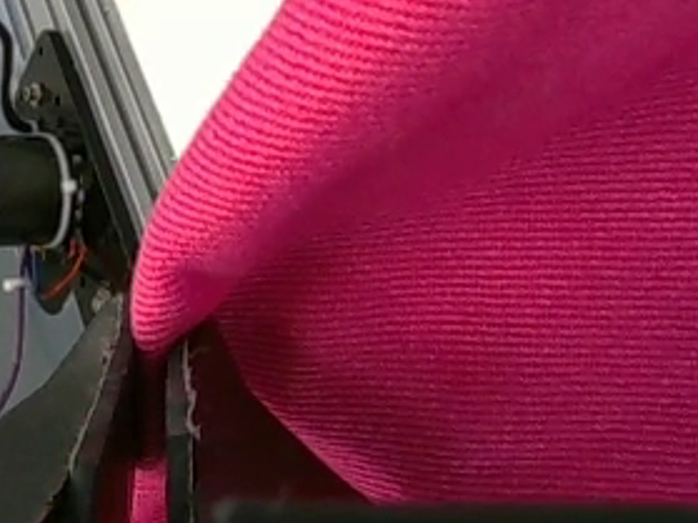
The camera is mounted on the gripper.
The distance from the camera to the fabric at (x=651, y=98) comes out to 12 centimetres.
From the look of it, pixel (x=374, y=113) is 10 centimetres from the camera.
The z-distance from the camera to pixel (x=421, y=404) is 14 centimetres.
From where the picture was taken, pixel (x=171, y=391) is about 11 centimetres away.
Straight-line distance, pixel (x=659, y=73) to pixel (x=556, y=326): 3 centimetres.
Pixel (x=241, y=394) lies at roughly 10 centimetres from the camera.
The depth of pixel (x=659, y=73) is 12 centimetres.
The depth of pixel (x=556, y=326) is 13 centimetres.
